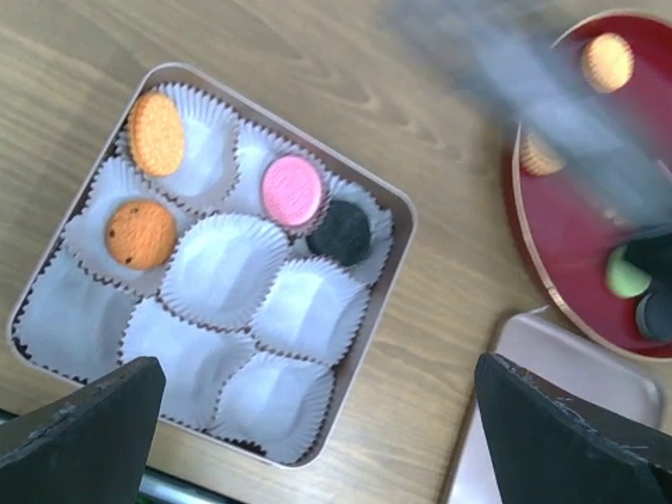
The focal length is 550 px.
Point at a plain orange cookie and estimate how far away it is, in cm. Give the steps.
Position in the image: (142, 223)
Edges: (105, 234), (176, 234)
Span in pixels = 176 - 105 = 71 px
Physical span ≈ 4.0 cm
Distance from the camera = focal length × physical span / span in pixels = 550 × 4.0 / 71 = 31.0 cm
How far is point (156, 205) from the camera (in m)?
0.327
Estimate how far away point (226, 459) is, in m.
0.345
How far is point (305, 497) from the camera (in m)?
0.361
